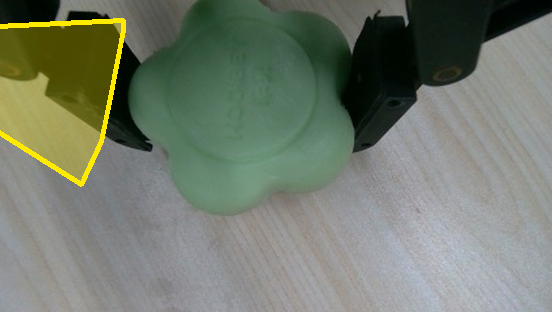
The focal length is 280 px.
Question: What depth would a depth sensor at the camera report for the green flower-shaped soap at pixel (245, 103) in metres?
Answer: Approx. 0.061 m.

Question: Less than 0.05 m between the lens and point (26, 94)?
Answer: Nope.

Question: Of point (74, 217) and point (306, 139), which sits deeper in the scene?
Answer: Point (74, 217).

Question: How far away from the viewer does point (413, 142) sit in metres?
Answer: Approx. 0.105 m.

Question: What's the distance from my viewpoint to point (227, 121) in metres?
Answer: Approx. 0.060 m.

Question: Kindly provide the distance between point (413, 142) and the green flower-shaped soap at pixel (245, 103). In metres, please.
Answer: Approx. 0.073 m.

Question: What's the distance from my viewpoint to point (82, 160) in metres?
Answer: Approx. 0.107 m.

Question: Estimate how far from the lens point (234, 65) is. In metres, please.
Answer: Approx. 0.062 m.

